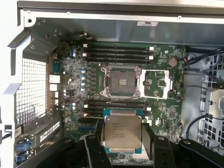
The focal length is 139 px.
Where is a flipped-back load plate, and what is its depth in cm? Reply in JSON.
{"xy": [156, 83], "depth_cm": 32.5}
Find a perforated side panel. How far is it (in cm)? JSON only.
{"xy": [33, 87], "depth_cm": 24.6}
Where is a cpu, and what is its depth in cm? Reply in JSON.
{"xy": [123, 131], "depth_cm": 15.9}
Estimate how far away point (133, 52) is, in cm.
31.8
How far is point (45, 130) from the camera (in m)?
0.26
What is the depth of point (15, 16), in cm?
17.2
